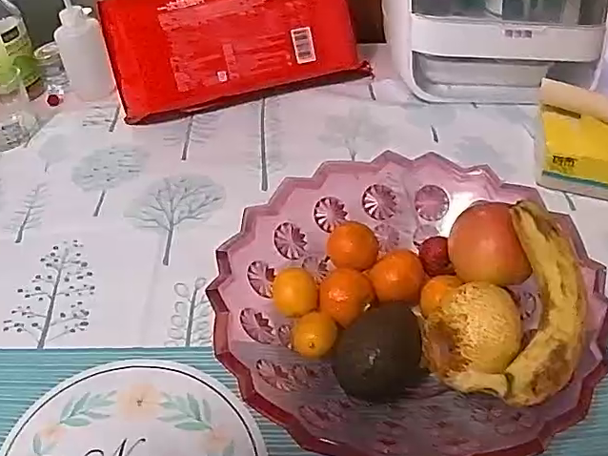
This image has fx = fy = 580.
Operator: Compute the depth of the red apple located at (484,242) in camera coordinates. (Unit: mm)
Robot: 368 millimeters
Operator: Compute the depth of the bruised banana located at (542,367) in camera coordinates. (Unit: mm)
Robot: 306 millimeters
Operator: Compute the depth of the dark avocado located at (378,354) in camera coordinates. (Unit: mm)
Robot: 358 millimeters
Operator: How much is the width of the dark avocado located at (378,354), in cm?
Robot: 5.7 centimeters
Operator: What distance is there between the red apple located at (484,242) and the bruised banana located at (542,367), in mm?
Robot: 102 millimeters
